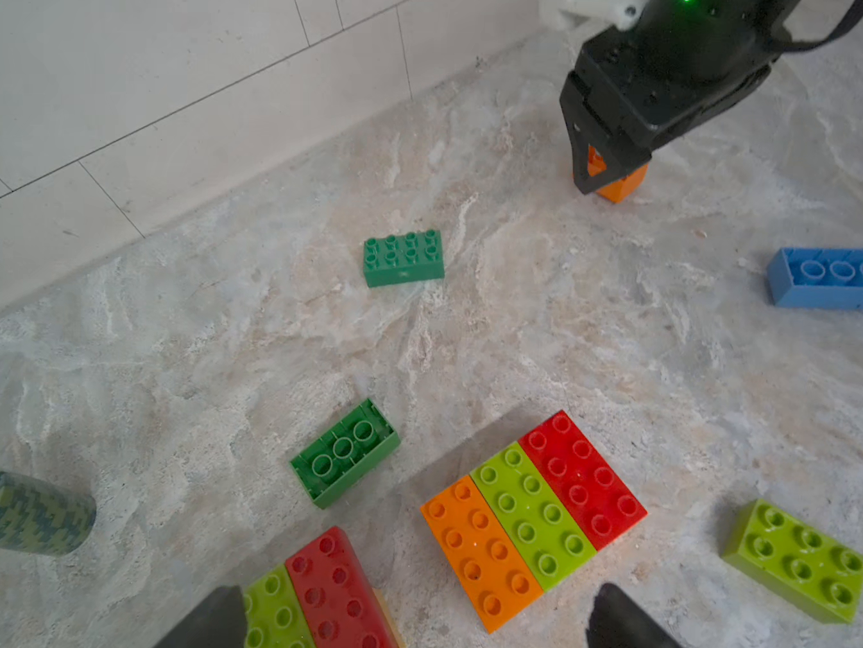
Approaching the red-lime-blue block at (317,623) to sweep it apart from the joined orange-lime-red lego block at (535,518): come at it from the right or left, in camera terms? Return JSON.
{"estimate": "right"}
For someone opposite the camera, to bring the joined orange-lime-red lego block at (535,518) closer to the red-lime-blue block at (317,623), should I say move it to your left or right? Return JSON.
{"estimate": "right"}
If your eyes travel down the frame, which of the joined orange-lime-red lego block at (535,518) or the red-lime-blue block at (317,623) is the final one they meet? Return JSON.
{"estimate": "the red-lime-blue block"}
